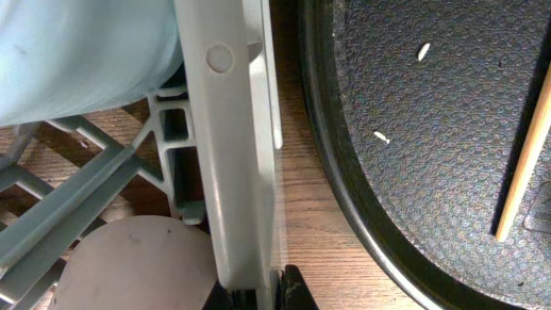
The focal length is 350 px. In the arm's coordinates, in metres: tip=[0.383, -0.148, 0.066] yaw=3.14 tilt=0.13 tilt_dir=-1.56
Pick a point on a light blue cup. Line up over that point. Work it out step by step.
Light blue cup: pixel (42, 46)
Going straight down, the gripper lands at: (261, 285)
Gap right in the picture ≈ -0.031 m
Gap up in the picture ≈ 0.062 m
Picture right, in the arm's axes = (cos(yaw), sin(yaw)) = (cos(3.14), sin(3.14)) = (-1.000, 0.002)
Picture up, in the arm's axes = (-sin(yaw), cos(yaw)) = (-0.002, -1.000)
Move = gap right × picture right + gap up × picture up = -0.031 × (-1.000, 0.002) + 0.062 × (-0.002, -1.000) = (0.031, -0.062) m
Target = tip + move = (0.383, -0.148) + (0.031, -0.062) = (0.414, -0.210) m
Distance to move = √(0.031² + (-0.062)²) = 0.069 m
Lined up before the move (within 0.02 m)? 0.069 ≥ 0.02, so no
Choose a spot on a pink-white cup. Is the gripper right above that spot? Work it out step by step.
Pink-white cup: pixel (127, 292)
Going straight down, the gripper lands at: (261, 285)
Gap right in the picture ≈ -0.048 m
Gap up in the picture ≈ -0.021 m
Picture right, in the arm's axes = (cos(yaw), sin(yaw)) = (cos(3.14), sin(3.14)) = (-1.000, 0.002)
Picture up, in the arm's axes = (-sin(yaw), cos(yaw)) = (-0.002, -1.000)
Move = gap right × picture right + gap up × picture up = -0.048 × (-1.000, 0.002) + (-0.021) × (-0.002, -1.000) = (0.048, 0.021) m
Target = tip + move = (0.383, -0.148) + (0.048, 0.021) = (0.431, -0.127) m
Distance to move = √(0.048² + 0.021²) = 0.052 m
Lined up (within 0.02 m)? 0.052 ≥ 0.02, so no
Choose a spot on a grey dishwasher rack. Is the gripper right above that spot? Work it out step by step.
Grey dishwasher rack: pixel (216, 131)
Going straight down, the gripper lands at: (261, 285)
Gap right in the picture ≈ -0.007 m
Gap up in the picture ≈ 0.049 m
Picture right, in the arm's axes = (cos(yaw), sin(yaw)) = (cos(3.14), sin(3.14)) = (-1.000, 0.002)
Picture up, in the arm's axes = (-sin(yaw), cos(yaw)) = (-0.002, -1.000)
Move = gap right × picture right + gap up × picture up = -0.007 × (-1.000, 0.002) + 0.049 × (-0.002, -1.000) = (0.007, -0.049) m
Target = tip + move = (0.383, -0.148) + (0.007, -0.049) = (0.390, -0.197) m
Distance to move = √(0.007² + (-0.049)²) = 0.049 m
Lined up (within 0.02 m)? 0.049 ≥ 0.02, so no
